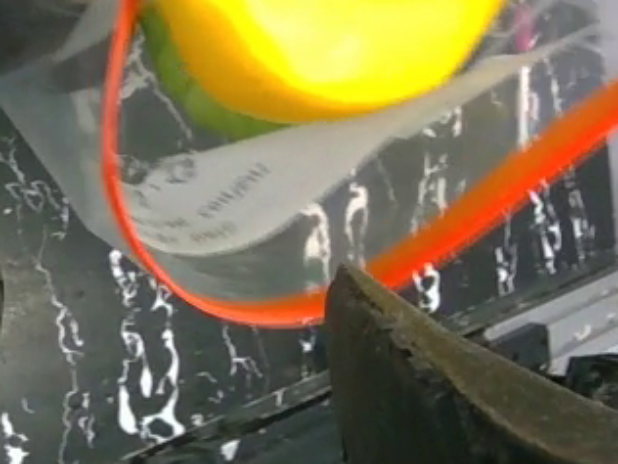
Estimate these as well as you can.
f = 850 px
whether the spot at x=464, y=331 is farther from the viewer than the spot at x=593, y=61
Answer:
No.
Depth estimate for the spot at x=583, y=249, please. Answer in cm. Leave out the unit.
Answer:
76.9
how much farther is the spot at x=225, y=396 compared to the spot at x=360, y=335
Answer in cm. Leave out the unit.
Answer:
35.9
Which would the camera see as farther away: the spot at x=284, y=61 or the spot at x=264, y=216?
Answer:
spot at x=264, y=216
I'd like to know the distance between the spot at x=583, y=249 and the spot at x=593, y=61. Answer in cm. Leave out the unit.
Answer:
16.2
